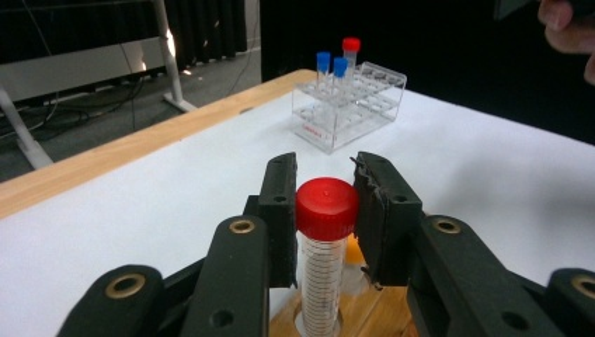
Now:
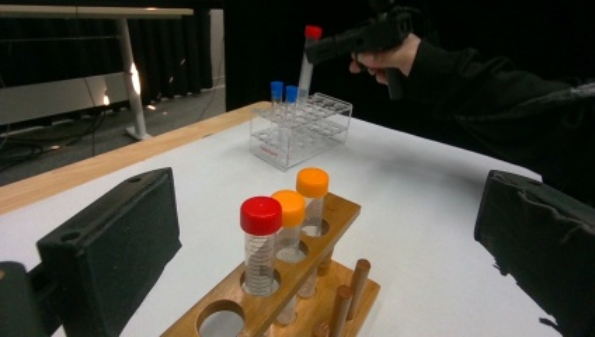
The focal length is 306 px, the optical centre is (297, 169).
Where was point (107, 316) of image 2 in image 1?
on the gripper
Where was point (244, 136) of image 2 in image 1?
[285, 113]
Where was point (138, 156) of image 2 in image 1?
[174, 134]
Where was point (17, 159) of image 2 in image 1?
[67, 125]
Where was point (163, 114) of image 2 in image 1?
[198, 79]
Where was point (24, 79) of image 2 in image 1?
[68, 46]
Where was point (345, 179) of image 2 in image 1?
[398, 164]
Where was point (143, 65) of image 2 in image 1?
[178, 28]
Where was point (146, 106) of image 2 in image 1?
[182, 71]
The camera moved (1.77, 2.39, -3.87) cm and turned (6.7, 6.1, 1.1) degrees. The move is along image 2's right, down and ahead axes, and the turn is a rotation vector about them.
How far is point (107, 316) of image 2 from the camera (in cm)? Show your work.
Match in image 1: it moves with the camera, so can't triangulate
Estimated depth ~ 6.0 cm
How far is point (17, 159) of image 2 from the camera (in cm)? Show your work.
Match in image 1: (67, 125)
Lens distortion: small
With the camera's turn undone = (67, 125) rotated by (-6.7, -6.1, -1.1) degrees = (13, 164)
Parallax in y = 164 - 159 = 5 px, too small to triangulate
Estimated depth ~ 151.2 cm
